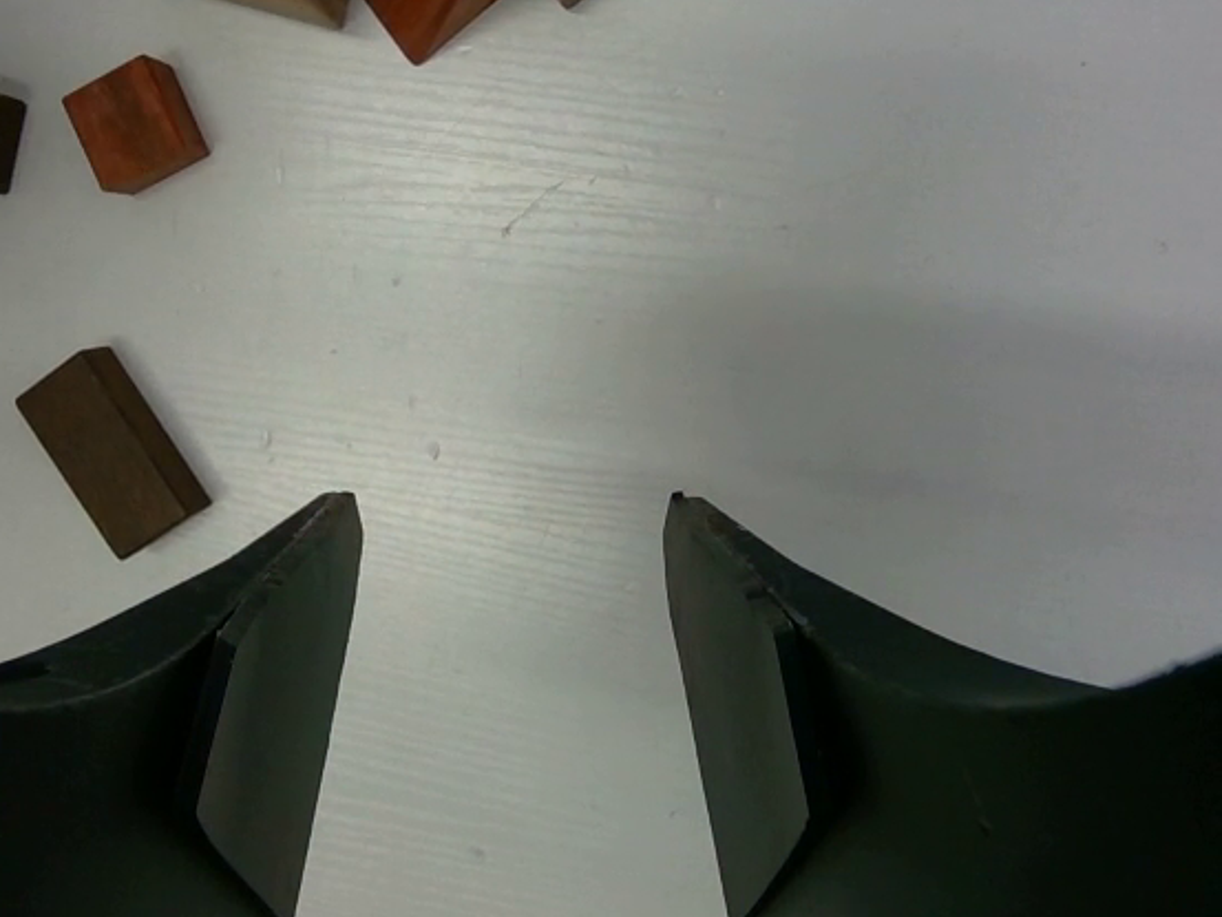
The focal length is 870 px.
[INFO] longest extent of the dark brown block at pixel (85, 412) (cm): 5.8
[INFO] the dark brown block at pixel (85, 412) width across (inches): 1.3
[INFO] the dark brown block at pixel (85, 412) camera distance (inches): 10.2
